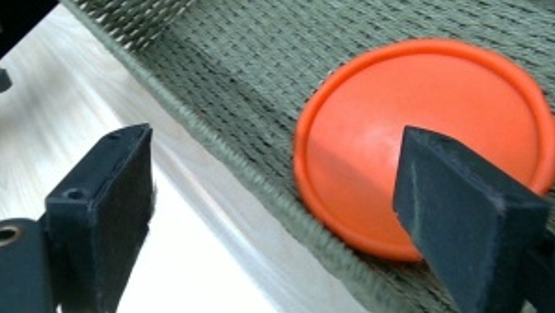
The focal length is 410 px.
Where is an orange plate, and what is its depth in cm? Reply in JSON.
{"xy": [436, 84], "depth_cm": 26.3}
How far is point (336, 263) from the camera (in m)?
0.14
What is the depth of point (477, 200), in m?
0.07
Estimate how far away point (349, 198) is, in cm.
25.2
